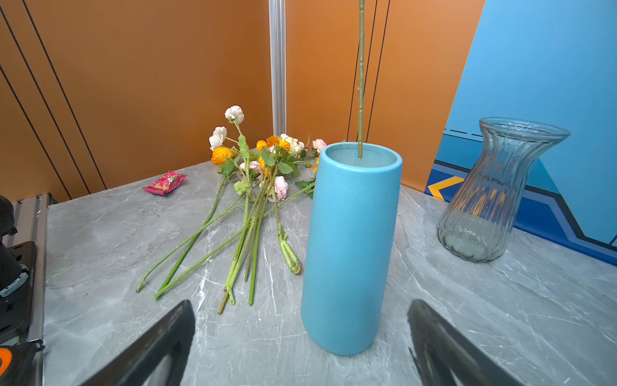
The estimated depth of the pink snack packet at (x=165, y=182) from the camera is 0.551 m.
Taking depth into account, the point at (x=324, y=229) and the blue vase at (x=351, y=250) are 0.028 m apart.
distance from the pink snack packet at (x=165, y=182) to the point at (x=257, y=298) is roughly 0.402 m
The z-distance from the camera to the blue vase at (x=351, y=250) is 0.189 m.
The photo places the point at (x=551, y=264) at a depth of 0.382 m.
